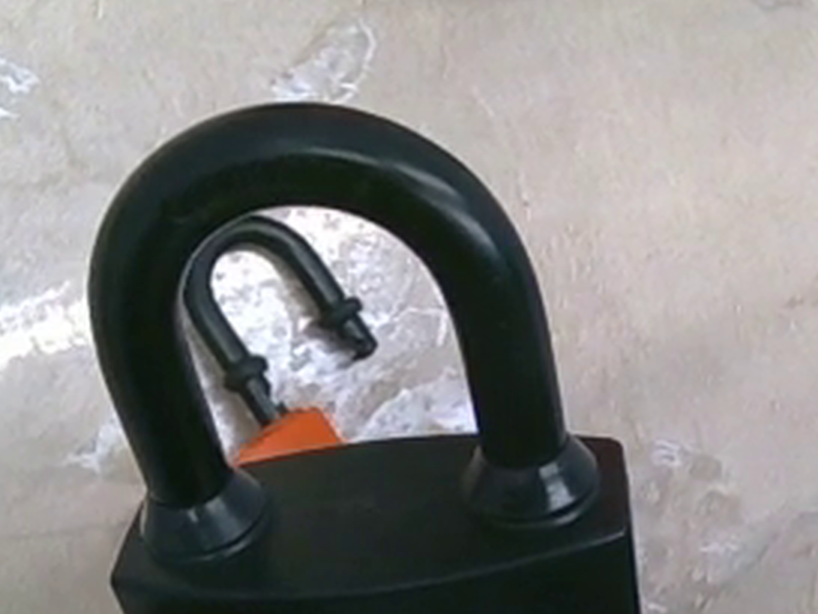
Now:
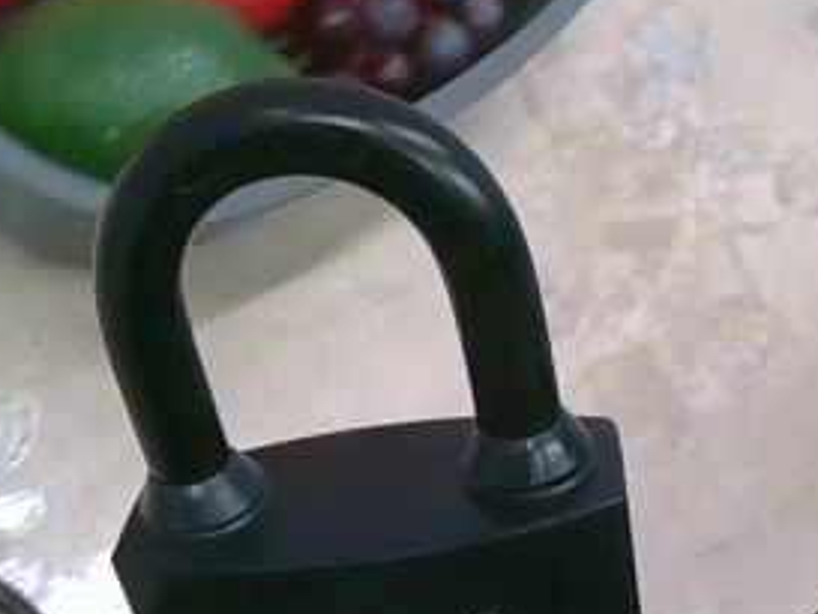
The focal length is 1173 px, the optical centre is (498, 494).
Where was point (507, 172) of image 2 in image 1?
out of view
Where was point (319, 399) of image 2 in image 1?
[679, 111]
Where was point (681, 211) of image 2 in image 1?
out of view
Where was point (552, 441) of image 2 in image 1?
moved
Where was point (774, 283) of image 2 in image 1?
out of view
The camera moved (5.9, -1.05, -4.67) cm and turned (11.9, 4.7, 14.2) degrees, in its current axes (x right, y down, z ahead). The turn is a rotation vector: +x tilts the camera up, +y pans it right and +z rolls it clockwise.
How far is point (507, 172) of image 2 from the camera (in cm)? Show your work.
Match in image 1: out of view, so can't triangulate
Depth by eye ~ 42.7 cm
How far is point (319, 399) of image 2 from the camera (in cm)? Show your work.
Match in image 1: (679, 111)
Lens distortion: small
With the camera's turn undone = (679, 111) rotated by (-11.9, -4.7, -14.2) degrees = (511, 347)
Parallax in x = 511 - 319 = 192 px
Pixels from centre = 511 - 498 = 13 px
Depth = (focal length * move right - pixels from centre * move ahead) / parallax = (1173 * 5.9 - 13 * (-4.67)) / 192 = (6920.7 - (-60.71)) / 192 = 6981.41 / 192 = 36.4 cm
